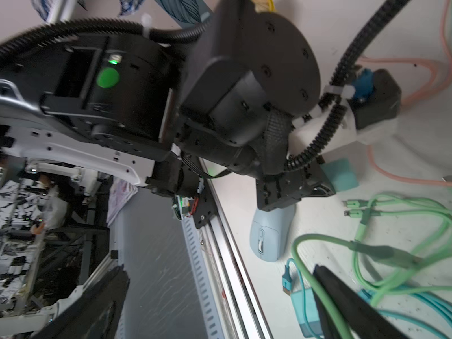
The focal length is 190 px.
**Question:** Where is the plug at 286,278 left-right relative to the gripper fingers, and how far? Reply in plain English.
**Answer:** The arm's lateral step to align the jaws with the plug at 286,278 is 0.093 m right.

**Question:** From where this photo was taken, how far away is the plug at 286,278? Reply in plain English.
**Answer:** From the viewpoint of this photo, the plug at 286,278 is 0.270 m away.

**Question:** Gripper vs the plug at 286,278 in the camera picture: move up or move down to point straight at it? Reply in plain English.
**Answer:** In the gripper's camera frame, the direction toward the plug at 286,278 is down.

